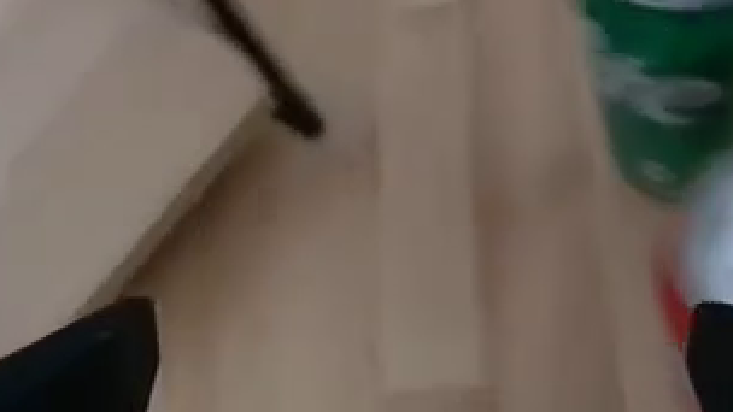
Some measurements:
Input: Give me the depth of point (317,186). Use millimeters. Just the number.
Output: 364
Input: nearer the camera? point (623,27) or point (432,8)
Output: point (623,27)
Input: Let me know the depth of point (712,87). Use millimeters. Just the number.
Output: 217
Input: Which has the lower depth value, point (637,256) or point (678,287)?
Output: point (678,287)
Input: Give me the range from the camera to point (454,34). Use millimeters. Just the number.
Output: 369
